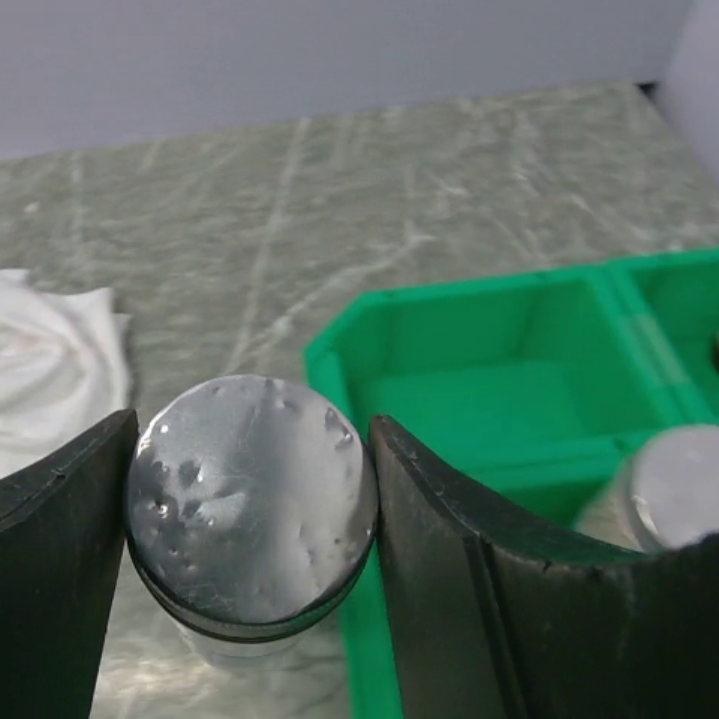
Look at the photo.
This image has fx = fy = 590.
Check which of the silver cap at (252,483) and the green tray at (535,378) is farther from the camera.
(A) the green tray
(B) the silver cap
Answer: A
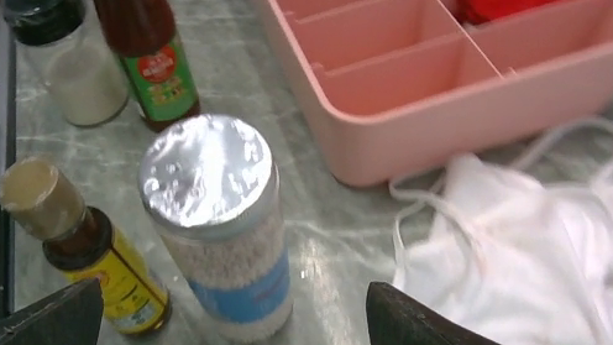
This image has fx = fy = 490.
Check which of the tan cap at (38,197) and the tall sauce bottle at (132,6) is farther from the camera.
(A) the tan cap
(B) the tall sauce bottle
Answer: B
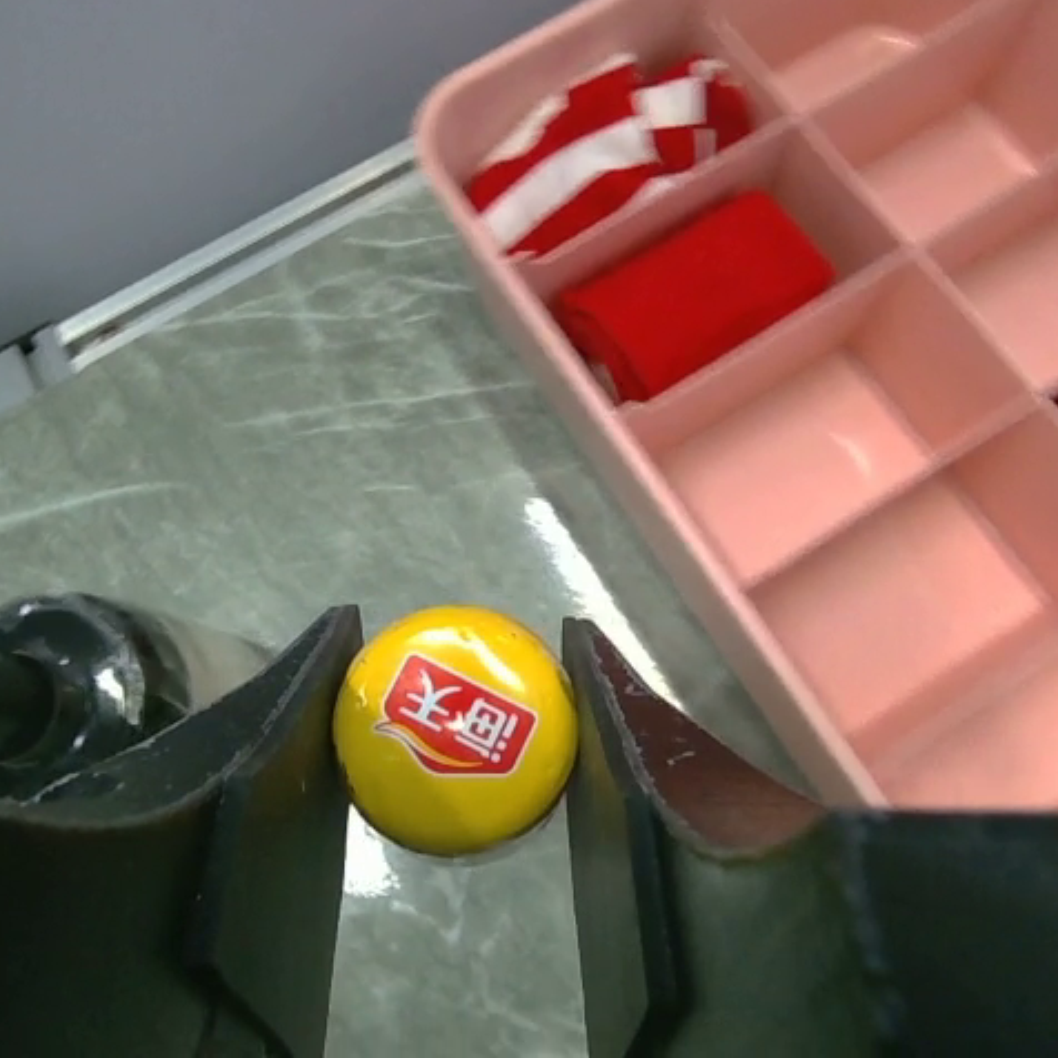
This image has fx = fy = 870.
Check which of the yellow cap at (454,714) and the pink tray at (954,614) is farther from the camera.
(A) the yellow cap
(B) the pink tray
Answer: B
